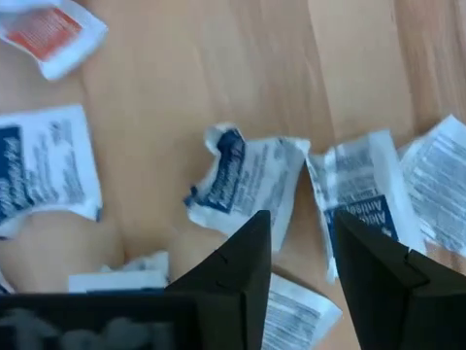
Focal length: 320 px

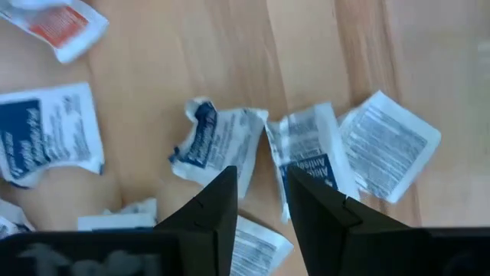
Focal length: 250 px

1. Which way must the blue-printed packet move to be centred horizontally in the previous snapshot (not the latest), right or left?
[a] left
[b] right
[b] right
